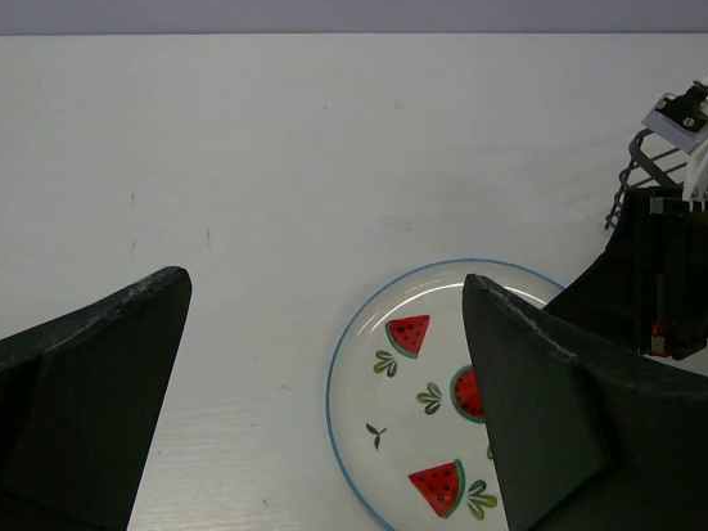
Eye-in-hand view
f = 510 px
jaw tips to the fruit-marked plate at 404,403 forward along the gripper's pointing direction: 53 mm
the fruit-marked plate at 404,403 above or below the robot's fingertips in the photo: below
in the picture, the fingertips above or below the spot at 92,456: above
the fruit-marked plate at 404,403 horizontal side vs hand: right
